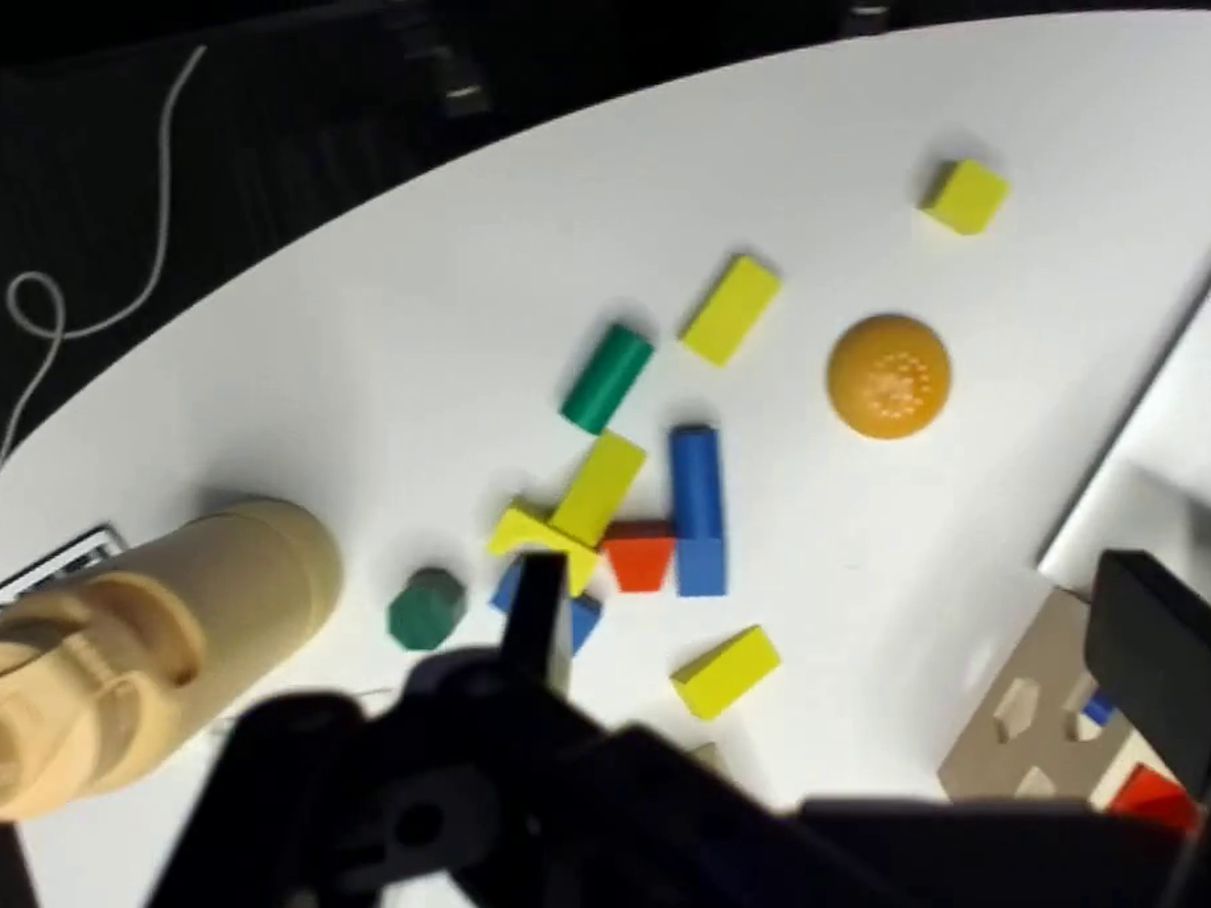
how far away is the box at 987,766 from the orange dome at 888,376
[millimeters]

Looks like 229 millimeters.

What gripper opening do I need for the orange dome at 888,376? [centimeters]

6.9 centimeters or so.

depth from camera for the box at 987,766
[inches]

Maybe 21.8 inches.

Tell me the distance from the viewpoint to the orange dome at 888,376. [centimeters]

Maybe 54.4 centimeters.

